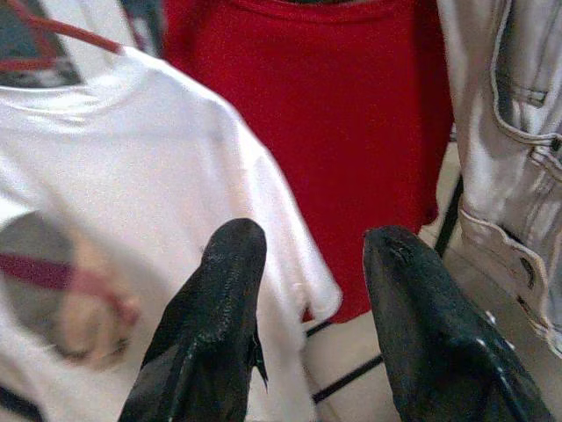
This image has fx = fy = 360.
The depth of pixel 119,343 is 28.7 cm.
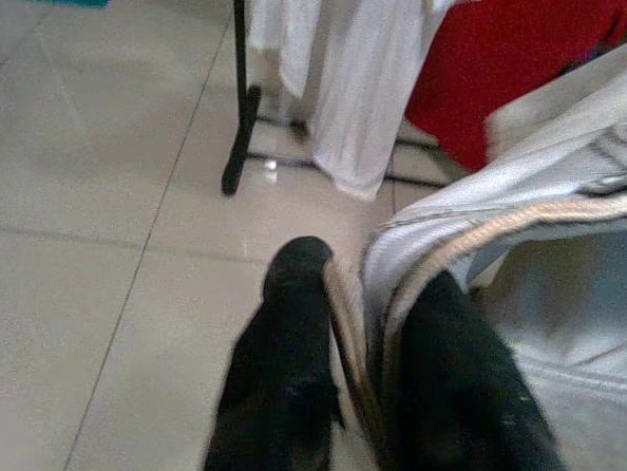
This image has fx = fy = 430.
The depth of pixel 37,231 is 84.7 cm.
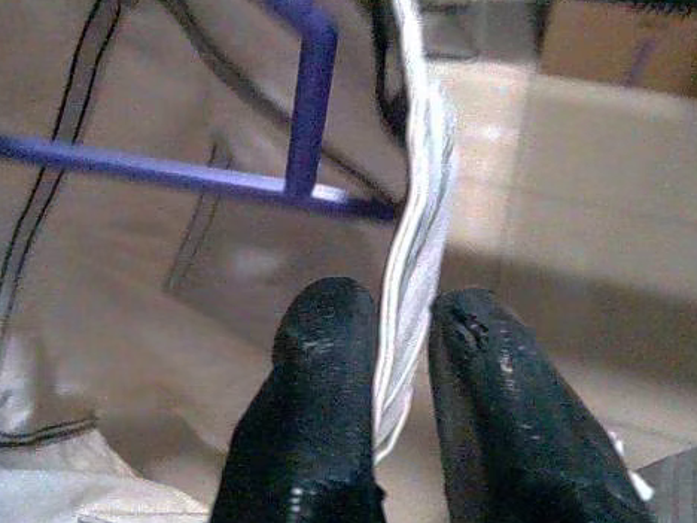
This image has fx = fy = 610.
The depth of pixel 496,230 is 103.4 cm.
